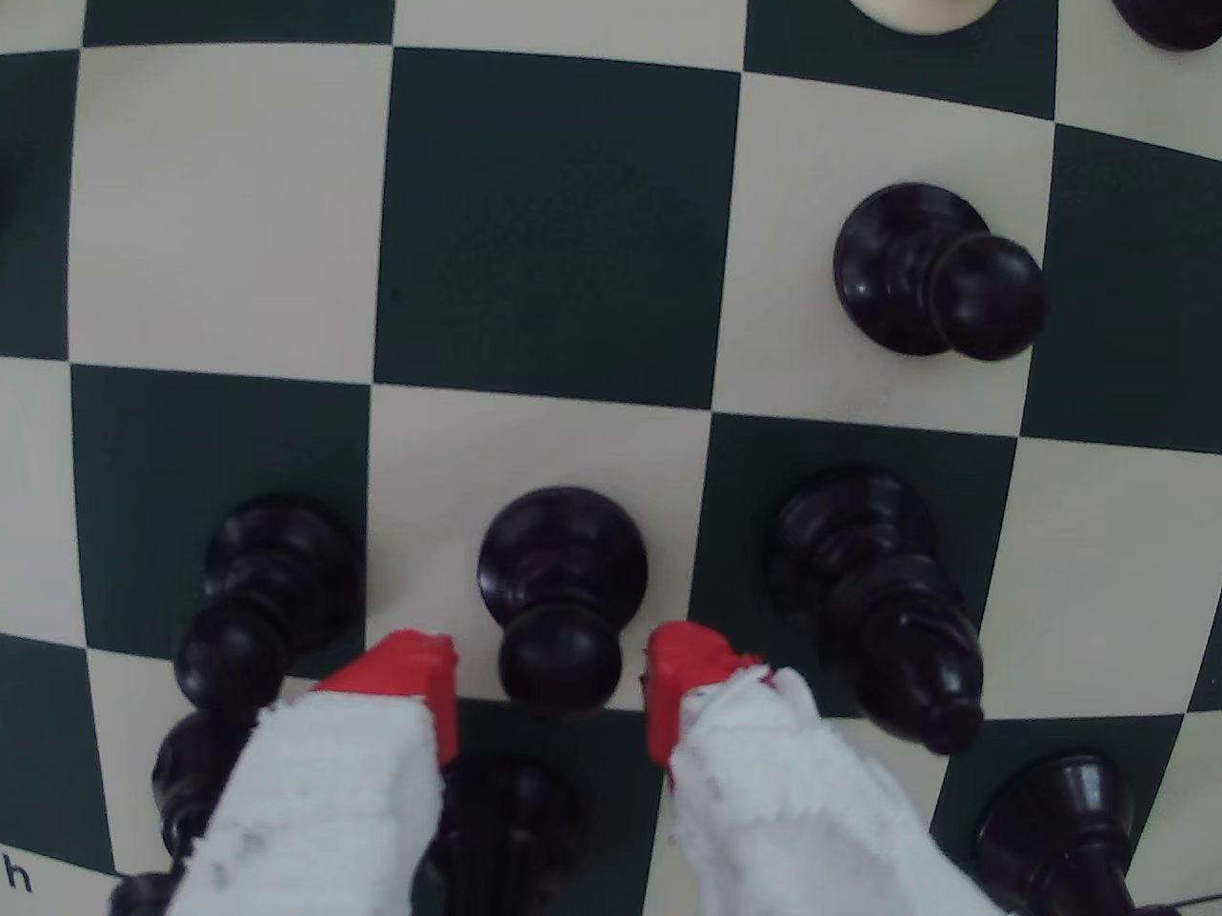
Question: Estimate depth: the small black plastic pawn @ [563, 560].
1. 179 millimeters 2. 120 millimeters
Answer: 2. 120 millimeters

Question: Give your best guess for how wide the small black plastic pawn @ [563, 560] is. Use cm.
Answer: 1.6 centimeters.

